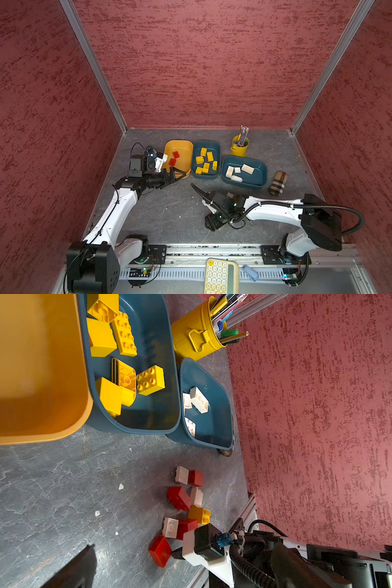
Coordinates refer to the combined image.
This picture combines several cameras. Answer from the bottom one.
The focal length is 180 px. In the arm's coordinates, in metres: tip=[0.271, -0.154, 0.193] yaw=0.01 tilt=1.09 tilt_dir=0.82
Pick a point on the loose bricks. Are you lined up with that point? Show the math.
Loose bricks: at (181, 499)
Going straight down, the gripper lands at: (50, 525)
Gap right in the picture ≈ 0.204 m
Gap up in the picture ≈ 0.025 m
Picture right, in the arm's axes = (cos(yaw), sin(yaw)) = (cos(0.01), sin(0.01)) = (1.000, 0.010)
Picture up, in the arm's axes = (-sin(yaw), cos(yaw)) = (-0.010, 1.000)
Move = gap right × picture right + gap up × picture up = 0.204 × (1.000, 0.010) + 0.025 × (-0.010, 1.000) = (0.204, 0.027) m
New position = tip + move = (0.271, -0.154) + (0.204, 0.027) = (0.475, -0.127) m
Length of the move = √(0.204² + 0.027²) = 0.206 m
Lined up (within 0.02 m)? 0.206 ≥ 0.02, so no
